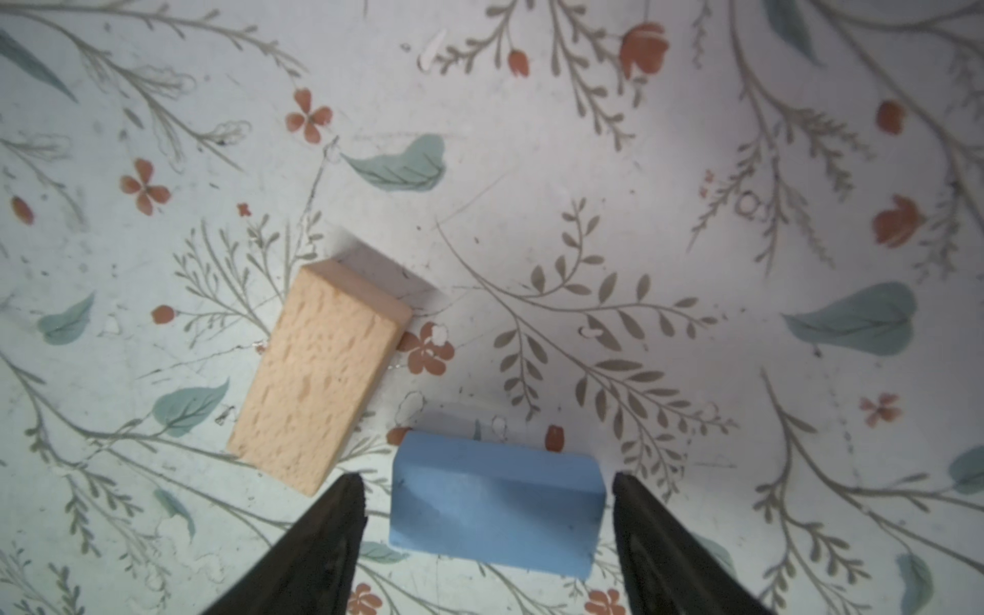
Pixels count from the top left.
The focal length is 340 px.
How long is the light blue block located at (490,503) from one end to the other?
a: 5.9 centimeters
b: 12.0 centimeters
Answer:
a: 5.9 centimeters
